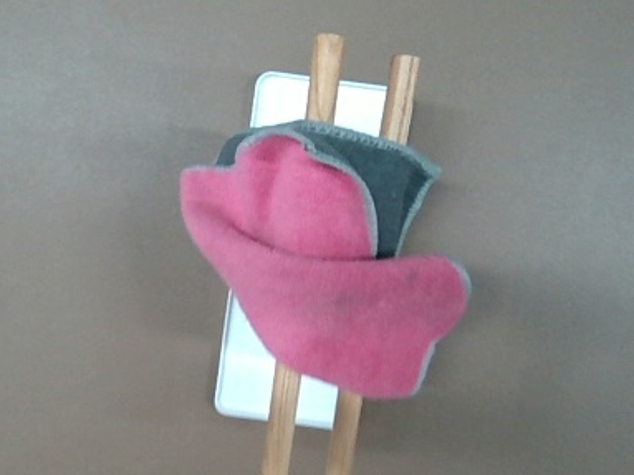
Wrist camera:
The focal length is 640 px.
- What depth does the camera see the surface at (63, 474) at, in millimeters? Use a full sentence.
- Seen from the camera, the surface at (63, 474) lies at a depth of 450 millimeters.
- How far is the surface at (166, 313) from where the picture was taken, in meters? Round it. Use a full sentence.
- The surface at (166, 313) has a depth from the camera of 0.45 meters.
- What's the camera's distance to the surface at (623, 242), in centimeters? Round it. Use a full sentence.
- The surface at (623, 242) is at a depth of 48 centimeters.
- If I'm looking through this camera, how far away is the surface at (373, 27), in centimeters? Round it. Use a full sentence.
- From the lens, the surface at (373, 27) is about 45 centimeters away.
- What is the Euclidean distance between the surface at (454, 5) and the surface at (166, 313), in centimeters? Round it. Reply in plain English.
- Straight-line distance, the surface at (454, 5) to the surface at (166, 313): 29 centimeters.
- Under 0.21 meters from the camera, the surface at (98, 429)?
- no
